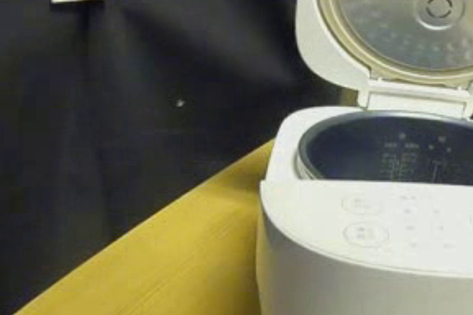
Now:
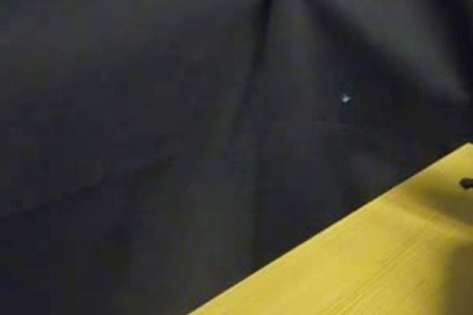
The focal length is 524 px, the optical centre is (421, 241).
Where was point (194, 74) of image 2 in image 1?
[27, 104]
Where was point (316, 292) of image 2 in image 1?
[118, 288]
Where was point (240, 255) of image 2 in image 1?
hidden
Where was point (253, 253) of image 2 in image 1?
hidden
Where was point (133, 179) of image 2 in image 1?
out of view
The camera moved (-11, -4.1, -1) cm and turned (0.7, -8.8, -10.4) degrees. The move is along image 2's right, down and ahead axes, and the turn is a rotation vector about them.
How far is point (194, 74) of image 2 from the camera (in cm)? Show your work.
Match in image 1: (27, 104)
Lens distortion: too large to triangulate
Depth by eye ≈ 72.8 cm
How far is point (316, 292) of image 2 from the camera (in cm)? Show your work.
Match in image 1: (118, 288)
Lens distortion: too large to triangulate
Depth by eye ≈ 43.8 cm
